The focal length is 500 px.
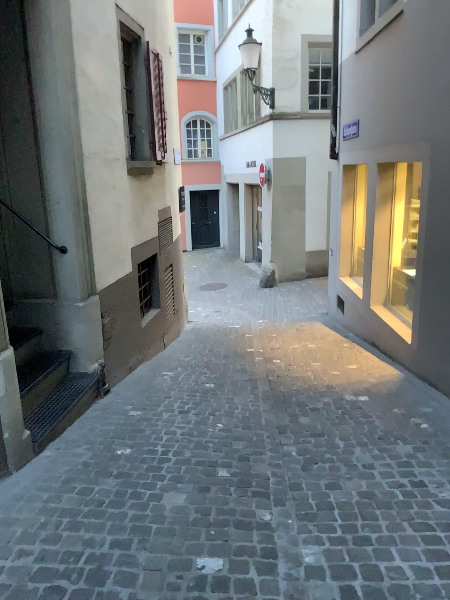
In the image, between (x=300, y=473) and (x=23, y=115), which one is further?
(x=23, y=115)

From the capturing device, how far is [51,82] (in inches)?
138

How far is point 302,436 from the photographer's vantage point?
11.1 feet

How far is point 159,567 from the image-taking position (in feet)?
6.61

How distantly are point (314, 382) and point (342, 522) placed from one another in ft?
7.87

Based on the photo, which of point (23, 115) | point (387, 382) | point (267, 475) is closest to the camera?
point (267, 475)

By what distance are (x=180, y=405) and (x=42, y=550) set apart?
6.39ft

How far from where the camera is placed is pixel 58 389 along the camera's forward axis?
364 centimetres

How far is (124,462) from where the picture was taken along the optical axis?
2.92 metres

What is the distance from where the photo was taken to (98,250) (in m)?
4.11

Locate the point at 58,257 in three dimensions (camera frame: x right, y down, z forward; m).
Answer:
(-1.26, -0.27, 3.81)

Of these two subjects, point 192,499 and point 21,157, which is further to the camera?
point 21,157

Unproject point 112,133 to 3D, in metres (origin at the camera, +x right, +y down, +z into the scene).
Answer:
(-0.99, -1.42, 4.43)

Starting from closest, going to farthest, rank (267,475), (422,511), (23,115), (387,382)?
1. (422,511)
2. (267,475)
3. (23,115)
4. (387,382)

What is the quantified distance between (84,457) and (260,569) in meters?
1.36

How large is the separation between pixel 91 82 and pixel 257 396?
292cm

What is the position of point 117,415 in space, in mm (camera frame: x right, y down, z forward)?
(-790, 898, 3682)

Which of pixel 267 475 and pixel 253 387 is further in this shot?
pixel 253 387

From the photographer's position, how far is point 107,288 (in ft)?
14.9

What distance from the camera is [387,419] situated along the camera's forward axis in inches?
142

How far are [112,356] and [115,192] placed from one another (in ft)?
4.98

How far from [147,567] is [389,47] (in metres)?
4.95

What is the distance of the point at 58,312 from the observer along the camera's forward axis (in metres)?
3.88
